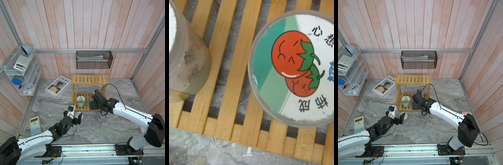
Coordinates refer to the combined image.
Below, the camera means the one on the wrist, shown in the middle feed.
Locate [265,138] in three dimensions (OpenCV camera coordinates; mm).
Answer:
(16, 59, 223)

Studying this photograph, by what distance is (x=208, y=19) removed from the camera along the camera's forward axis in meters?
0.25

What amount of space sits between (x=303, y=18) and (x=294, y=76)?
0.142 feet

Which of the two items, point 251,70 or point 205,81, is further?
point 205,81

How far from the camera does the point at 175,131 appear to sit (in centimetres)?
25.6

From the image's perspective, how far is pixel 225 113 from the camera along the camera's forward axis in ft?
0.76

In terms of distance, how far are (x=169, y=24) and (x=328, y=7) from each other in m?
0.18

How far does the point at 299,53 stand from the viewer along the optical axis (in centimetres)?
14.4

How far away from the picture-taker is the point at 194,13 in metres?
0.26

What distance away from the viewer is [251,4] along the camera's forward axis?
0.25 metres

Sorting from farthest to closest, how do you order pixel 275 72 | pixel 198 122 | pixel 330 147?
pixel 198 122
pixel 330 147
pixel 275 72

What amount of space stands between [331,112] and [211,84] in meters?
0.15

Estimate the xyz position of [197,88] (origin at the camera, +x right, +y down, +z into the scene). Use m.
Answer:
(-0.060, 0.006, 0.229)

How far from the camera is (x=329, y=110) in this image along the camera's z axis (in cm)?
13.4

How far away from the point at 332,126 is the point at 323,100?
94 millimetres

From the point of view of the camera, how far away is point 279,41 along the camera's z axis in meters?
0.15
